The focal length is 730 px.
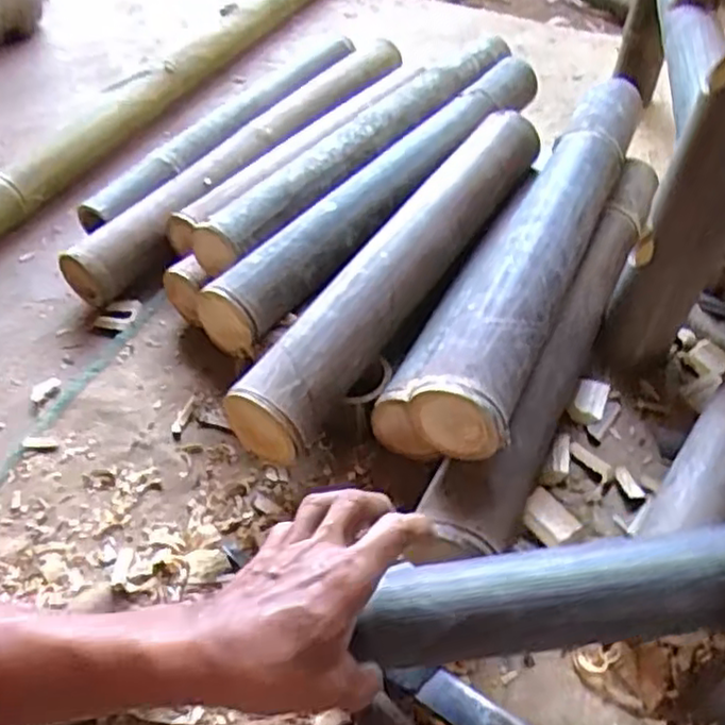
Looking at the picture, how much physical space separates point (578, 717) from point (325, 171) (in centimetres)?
60.7

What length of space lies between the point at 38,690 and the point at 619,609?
344 millimetres

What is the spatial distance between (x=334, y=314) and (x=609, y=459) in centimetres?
29.9

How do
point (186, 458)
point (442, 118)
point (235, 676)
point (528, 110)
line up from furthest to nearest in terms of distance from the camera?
1. point (528, 110)
2. point (442, 118)
3. point (186, 458)
4. point (235, 676)

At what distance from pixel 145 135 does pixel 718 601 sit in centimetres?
97.3

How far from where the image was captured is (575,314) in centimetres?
71.5

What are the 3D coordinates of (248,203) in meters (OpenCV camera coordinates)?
(-0.122, -0.169, 0.776)

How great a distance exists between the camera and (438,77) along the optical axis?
993mm

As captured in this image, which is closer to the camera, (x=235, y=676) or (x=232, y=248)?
(x=235, y=676)

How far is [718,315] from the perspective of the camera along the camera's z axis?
80.0cm

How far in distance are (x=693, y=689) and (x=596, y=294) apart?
0.382m

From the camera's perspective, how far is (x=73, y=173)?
105.0 cm

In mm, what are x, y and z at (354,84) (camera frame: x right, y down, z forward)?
(-12, -433, 1136)

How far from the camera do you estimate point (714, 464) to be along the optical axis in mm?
581

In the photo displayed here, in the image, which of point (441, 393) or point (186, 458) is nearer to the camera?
point (441, 393)

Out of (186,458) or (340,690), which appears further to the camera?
(186,458)

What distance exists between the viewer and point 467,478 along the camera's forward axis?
591 mm

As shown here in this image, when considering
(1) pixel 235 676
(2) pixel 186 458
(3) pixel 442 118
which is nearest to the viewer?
(1) pixel 235 676

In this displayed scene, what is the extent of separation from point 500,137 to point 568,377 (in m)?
0.326

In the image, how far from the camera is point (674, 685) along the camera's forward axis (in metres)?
0.539

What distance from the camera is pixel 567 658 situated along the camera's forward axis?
56.2 centimetres

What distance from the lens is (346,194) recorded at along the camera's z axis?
805mm

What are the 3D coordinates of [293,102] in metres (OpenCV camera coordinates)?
(-0.102, -0.387, 1.085)
